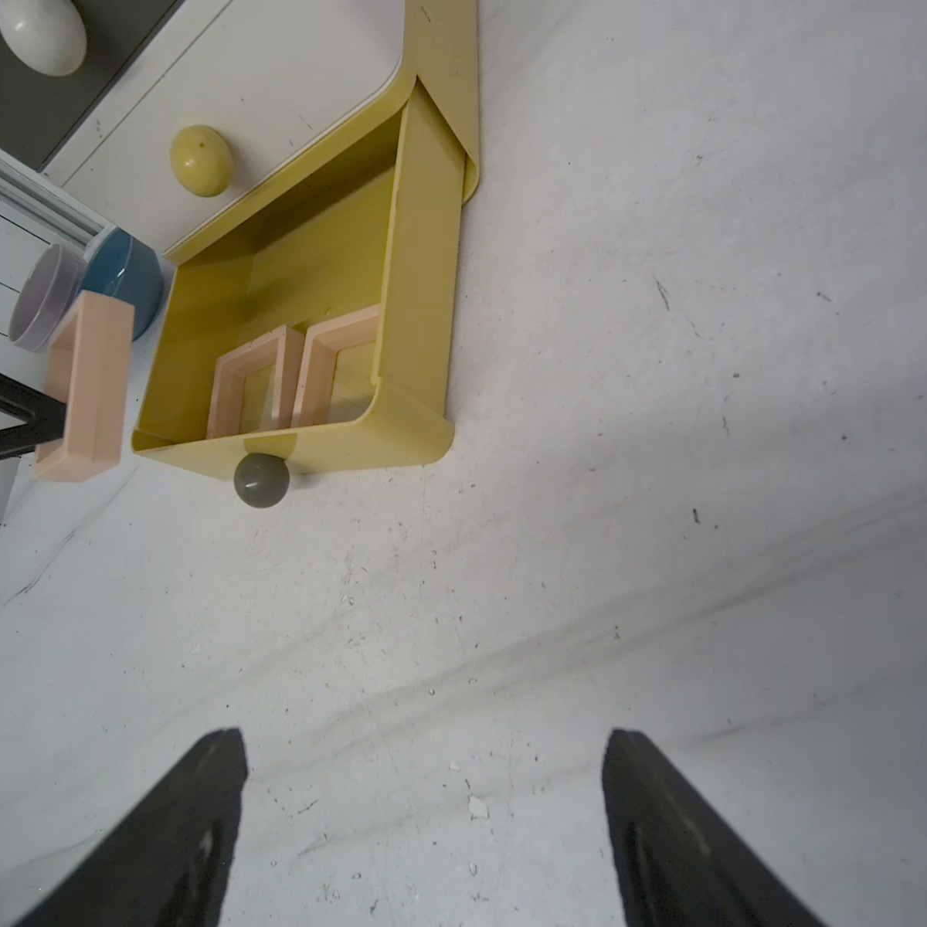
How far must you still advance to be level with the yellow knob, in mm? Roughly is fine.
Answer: roughly 216 mm
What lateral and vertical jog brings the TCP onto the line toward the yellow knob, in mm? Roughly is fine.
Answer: left by 108 mm, then up by 102 mm
